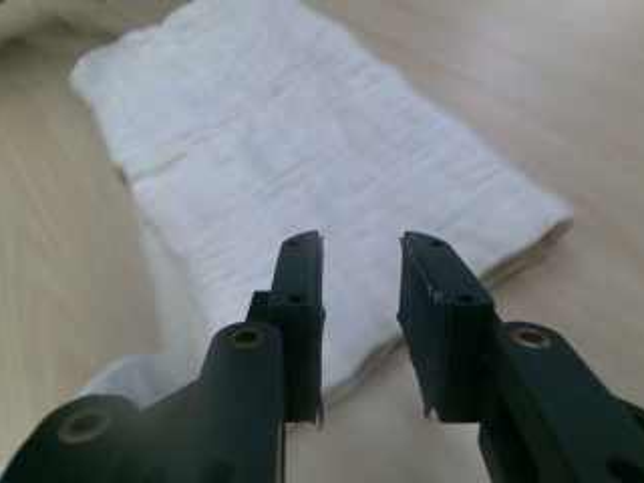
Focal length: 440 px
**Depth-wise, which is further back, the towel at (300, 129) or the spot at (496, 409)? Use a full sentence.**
Given the towel at (300, 129) and the spot at (496, 409), the farther one from the lens is the towel at (300, 129).

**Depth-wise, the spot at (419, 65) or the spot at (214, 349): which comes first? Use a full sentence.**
From the camera's viewpoint, the closer of the spot at (419, 65) and the spot at (214, 349) is the spot at (214, 349).

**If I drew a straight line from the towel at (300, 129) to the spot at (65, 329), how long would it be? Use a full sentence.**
Measured in 3D, the distance from the towel at (300, 129) to the spot at (65, 329) is 0.133 meters.

